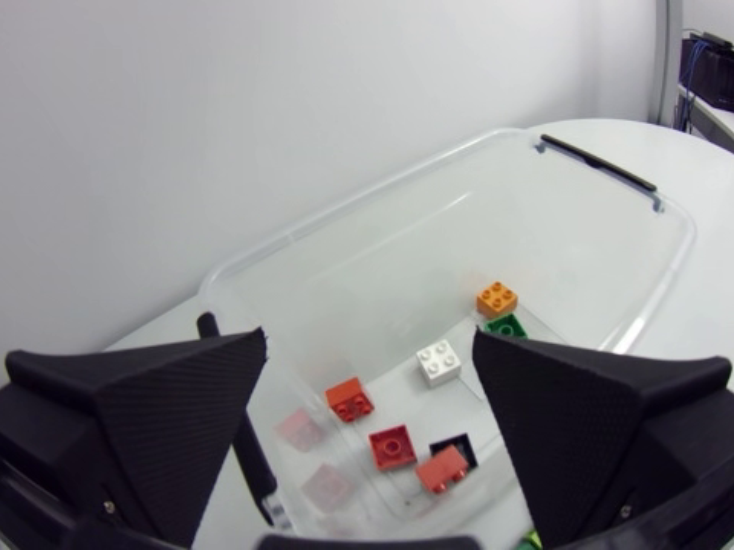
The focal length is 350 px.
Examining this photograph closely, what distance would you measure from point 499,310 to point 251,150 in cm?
35.6

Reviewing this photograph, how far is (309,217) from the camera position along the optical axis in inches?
8.71

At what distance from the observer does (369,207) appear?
0.234 m

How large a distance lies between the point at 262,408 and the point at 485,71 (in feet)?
2.075

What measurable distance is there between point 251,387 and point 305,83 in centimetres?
41.8

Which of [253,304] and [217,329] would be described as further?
[253,304]

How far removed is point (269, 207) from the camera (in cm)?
47.4

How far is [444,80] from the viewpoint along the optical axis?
49.9cm

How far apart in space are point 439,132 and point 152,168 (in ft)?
1.500

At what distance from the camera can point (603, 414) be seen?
0.046 metres

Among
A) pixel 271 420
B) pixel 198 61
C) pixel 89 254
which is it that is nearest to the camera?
pixel 271 420

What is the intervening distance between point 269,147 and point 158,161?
0.493ft

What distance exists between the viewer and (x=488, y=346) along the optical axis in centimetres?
9.8

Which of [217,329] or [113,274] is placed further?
[113,274]

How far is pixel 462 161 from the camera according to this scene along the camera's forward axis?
255 mm

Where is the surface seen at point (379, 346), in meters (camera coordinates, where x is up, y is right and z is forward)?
(-0.064, 0.012, 0.307)

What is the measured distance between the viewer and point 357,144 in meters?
0.490

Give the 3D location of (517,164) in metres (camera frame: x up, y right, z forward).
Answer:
(0.094, 0.131, 0.270)

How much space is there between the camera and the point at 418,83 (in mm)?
481

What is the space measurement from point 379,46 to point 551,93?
18.99 inches

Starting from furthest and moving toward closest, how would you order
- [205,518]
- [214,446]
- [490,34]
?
1. [490,34]
2. [205,518]
3. [214,446]

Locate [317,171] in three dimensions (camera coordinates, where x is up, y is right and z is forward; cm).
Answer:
(14.9, -7.2, 48.2)

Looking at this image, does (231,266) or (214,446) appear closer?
(214,446)
